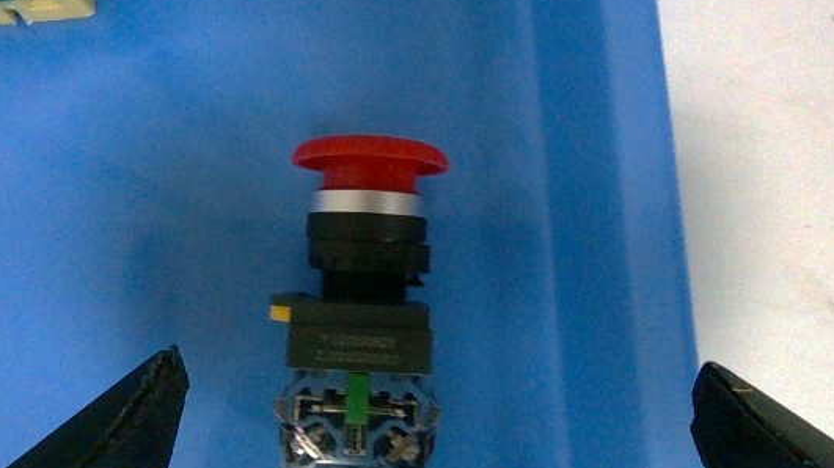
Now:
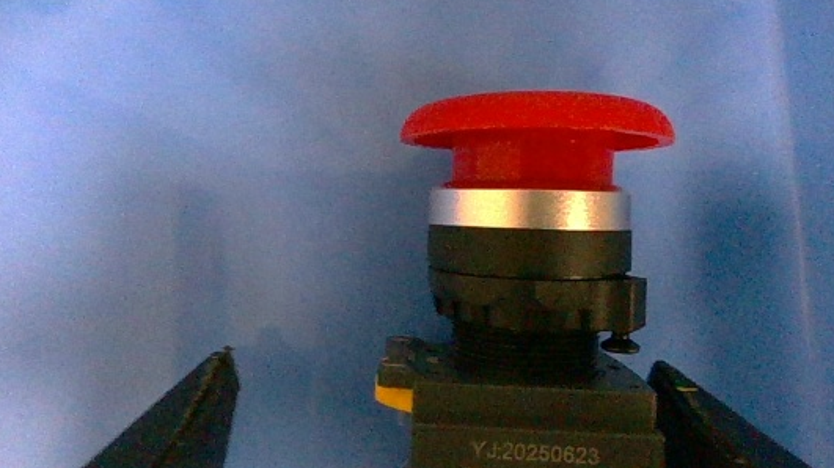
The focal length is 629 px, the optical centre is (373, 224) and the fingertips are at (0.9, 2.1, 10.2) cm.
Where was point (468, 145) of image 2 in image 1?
[331, 166]
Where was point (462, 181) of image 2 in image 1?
[327, 186]
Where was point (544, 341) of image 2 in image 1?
[370, 281]
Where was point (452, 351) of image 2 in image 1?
[320, 292]
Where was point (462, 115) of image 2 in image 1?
[328, 147]
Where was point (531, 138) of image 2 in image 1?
[367, 162]
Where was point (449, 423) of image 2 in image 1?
[310, 324]
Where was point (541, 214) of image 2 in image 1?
[369, 204]
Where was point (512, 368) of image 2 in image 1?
[352, 298]
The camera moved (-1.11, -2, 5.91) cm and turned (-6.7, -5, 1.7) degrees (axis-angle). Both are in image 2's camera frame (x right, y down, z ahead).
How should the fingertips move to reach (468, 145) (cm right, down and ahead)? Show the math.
Match in image 1: (331, 166)
Lens distortion: small
With the camera's turn undone = (331, 166) rotated by (6.7, 5, -1.7) degrees = (383, 91)
Parallax in x = 383 - 468 = -85 px
Pixels from centre = 383 - 373 = 10 px
Depth = (focal length * move right - pixels from centre * move ahead) / parallax = (629 * (-1.11) - 10 * 5.91) / (-85) = (-698.19 - 59.1) / (-85) = -757.29 / (-85) = 8.9 cm
Right of the camera = (x - centre x) * depth / focal length = (468 - 373) * 8.9 / 629 = 1.3 cm
Down from the camera = (y - centre y) * depth / focal length = (145 - 224) * 8.9 / 629 = -1.1 cm
From the fingertips = (right, down, depth) - fingertips = (1.3, -1.1, 8.9) - (0.9, 2.1, 10.2) = (0.4, -3.2, -1.3) cm
Would the fingertips close on that exact spot? no
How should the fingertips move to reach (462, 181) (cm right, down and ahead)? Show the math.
Match in image 1: (327, 186)
Lens distortion: small
With the camera's turn undone = (327, 186) rotated by (6.7, 5, -1.7) degrees = (380, 112)
Parallax in x = 380 - 462 = -82 px
Pixels from centre = 380 - 373 = 7 px
Depth = (focal length * move right - pixels from centre * move ahead) / parallax = (629 * (-1.11) - 7 * 5.91) / (-82) = (-698.19 - 41.37) / (-82) = -739.56 / (-82) = 9.0 cm
Right of the camera = (x - centre x) * depth / focal length = (462 - 373) * 9.0 / 629 = 1.3 cm
Down from the camera = (y - centre y) * depth / focal length = (181 - 224) * 9.0 / 629 = -0.6 cm
From the fingertips = (right, down, depth) - fingertips = (1.3, -0.6, 9.0) - (0.9, 2.1, 10.2) = (0.4, -2.7, -1.2) cm
Would the fingertips close on that exact spot? no
